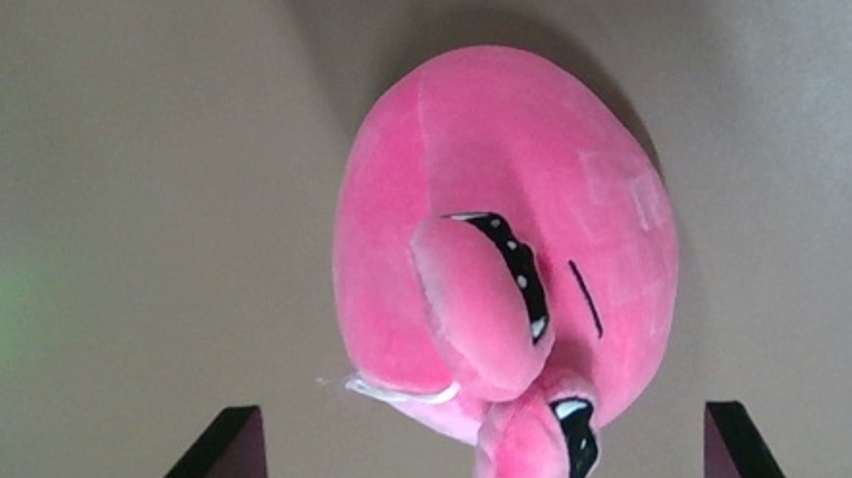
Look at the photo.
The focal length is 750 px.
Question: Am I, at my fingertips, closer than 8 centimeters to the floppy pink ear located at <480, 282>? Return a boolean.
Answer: True

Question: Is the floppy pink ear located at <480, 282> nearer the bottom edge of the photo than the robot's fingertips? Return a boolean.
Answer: False

